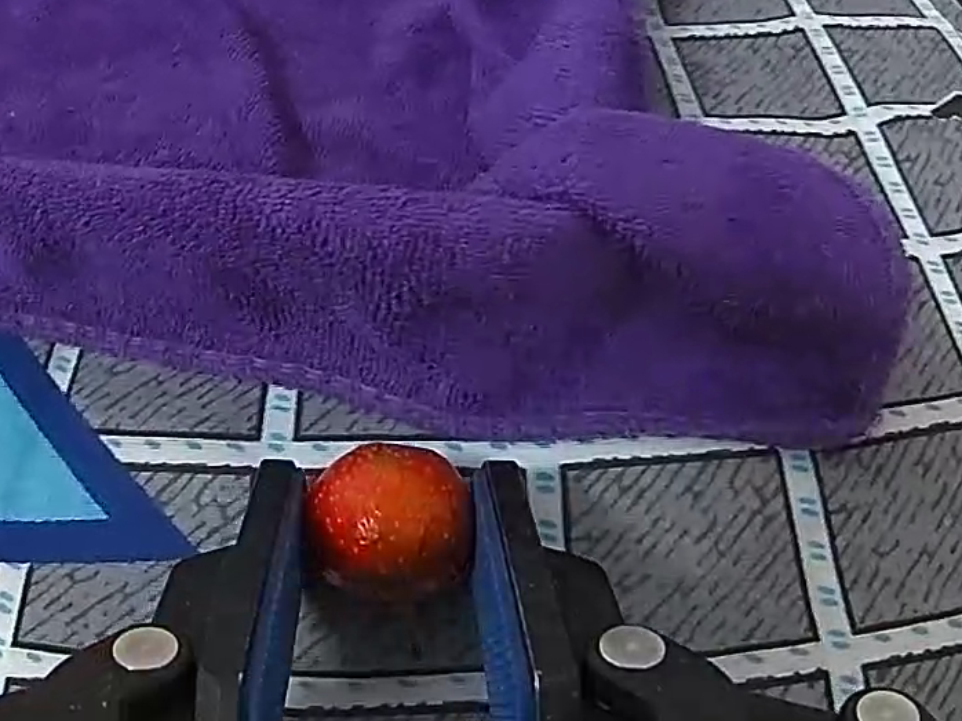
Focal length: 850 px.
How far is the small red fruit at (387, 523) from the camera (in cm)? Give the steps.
Actual size ≈ 2.1 cm
Opposite edges: (387, 444), (387, 597)
Size in the image = 597 - 444 = 153 px
Distance from the camera = focal length * actual size / size in the image = 850 * 2.1 / 153 = 11.7 cm
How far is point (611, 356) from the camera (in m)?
0.123
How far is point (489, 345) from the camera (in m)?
0.125
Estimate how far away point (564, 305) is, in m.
0.120
